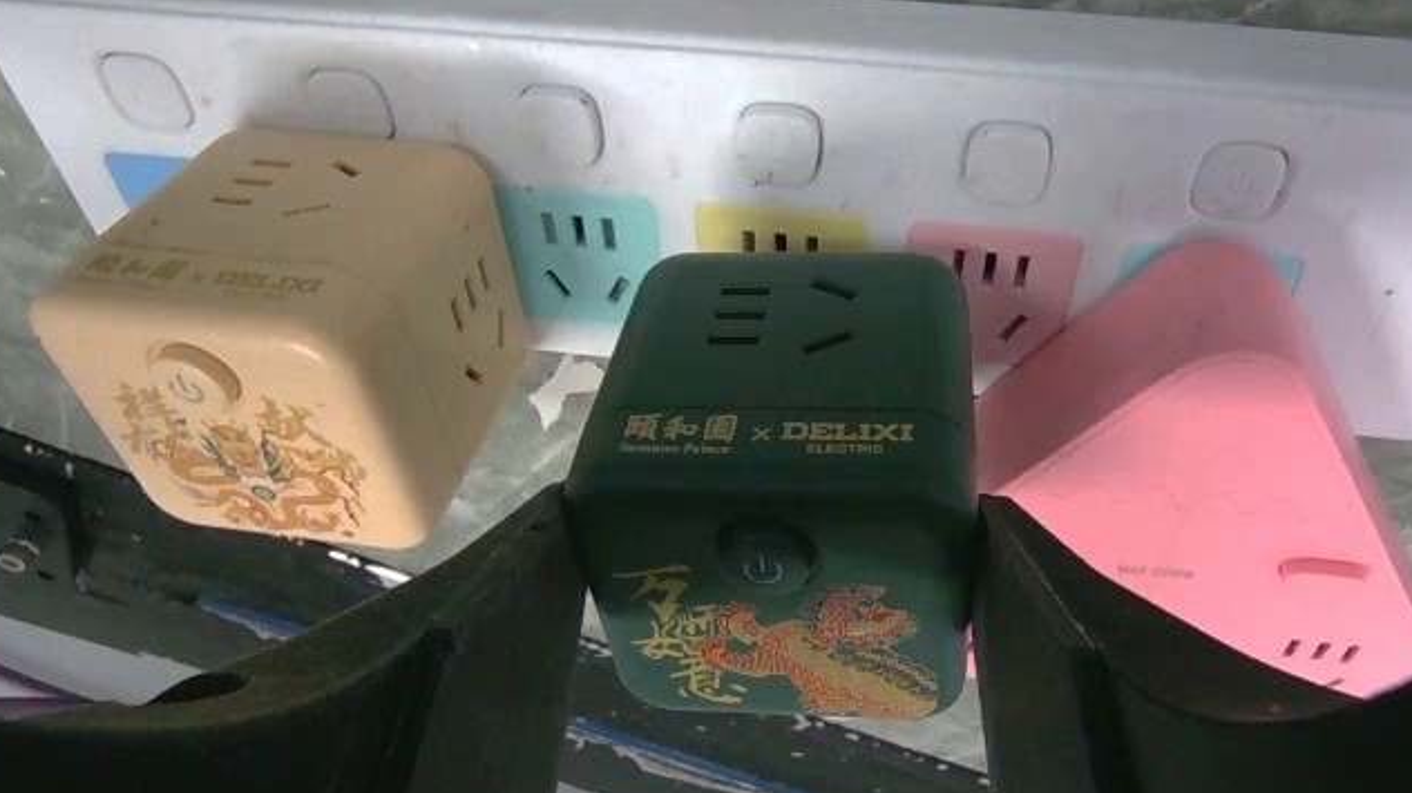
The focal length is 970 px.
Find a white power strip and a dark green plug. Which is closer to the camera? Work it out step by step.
White power strip: pixel (1055, 141), depth ≈ 17.3 cm
Dark green plug: pixel (771, 503), depth ≈ 12.5 cm
Depths: 12.5 < 17.3
Answer: dark green plug
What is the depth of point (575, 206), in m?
0.194
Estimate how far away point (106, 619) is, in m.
0.388
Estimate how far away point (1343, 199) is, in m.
0.173
